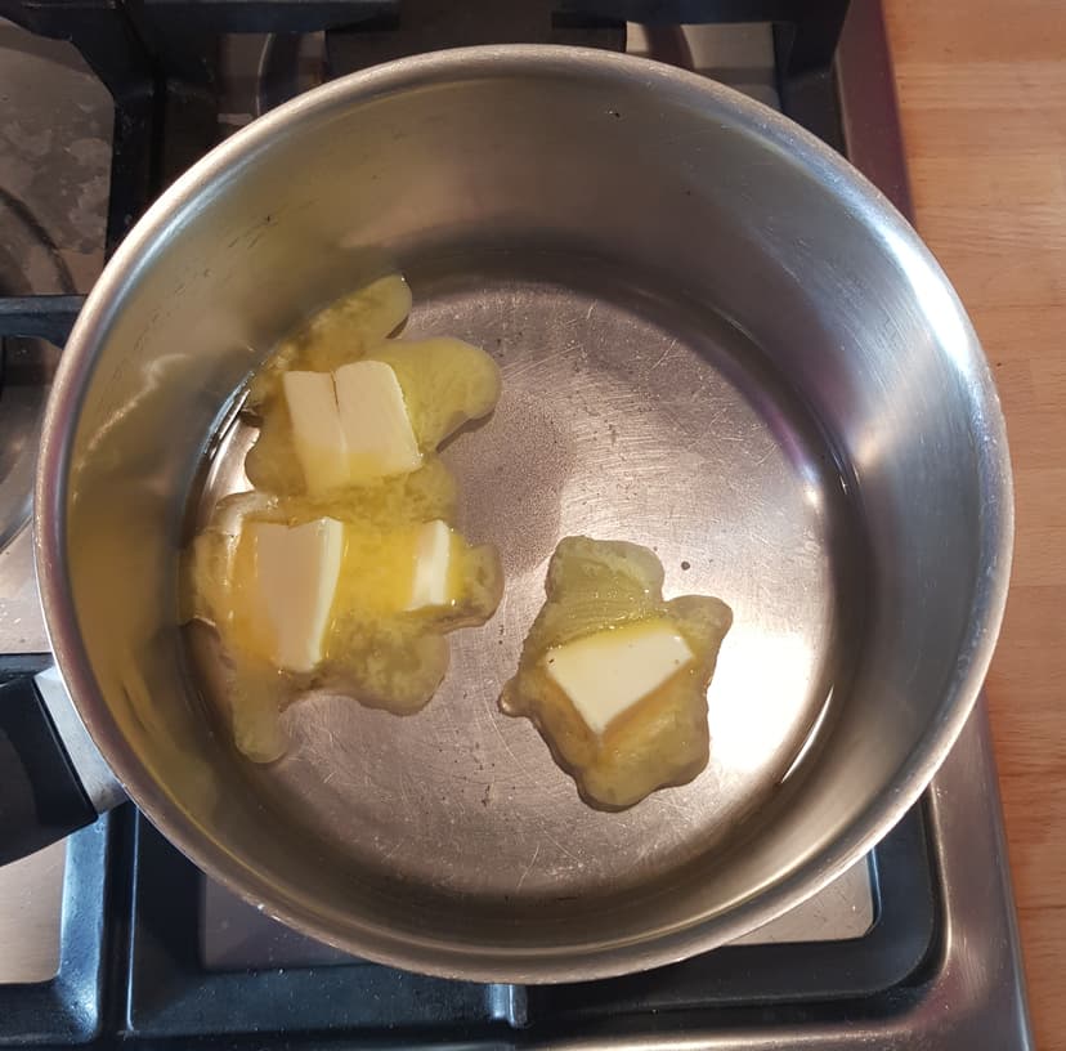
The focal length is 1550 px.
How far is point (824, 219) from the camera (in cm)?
31.9
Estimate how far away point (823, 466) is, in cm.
36.0
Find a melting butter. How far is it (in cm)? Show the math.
Position in the image: (345, 523)
Opposite edges: (280, 755), (399, 280)
Apparent span = √((399 - 280)² + (755 - 280)²) = 490 px
Actual span ≈ 10.8 cm
Depth = focal length · actual span / apparent span = 1550 · 10.8 / 490 = 34.2 cm
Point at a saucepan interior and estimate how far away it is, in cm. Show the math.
Position in the image: (609, 426)
Opposite edges: (45, 481), (1003, 511)
Apparent span = √((1003 - 45)² + (511 - 481)²) = 958 px
Actual span ≈ 20.7 cm
Depth = focal length · actual span / apparent span = 1550 · 20.7 / 958 = 33.5 cm
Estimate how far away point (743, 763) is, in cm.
34.1
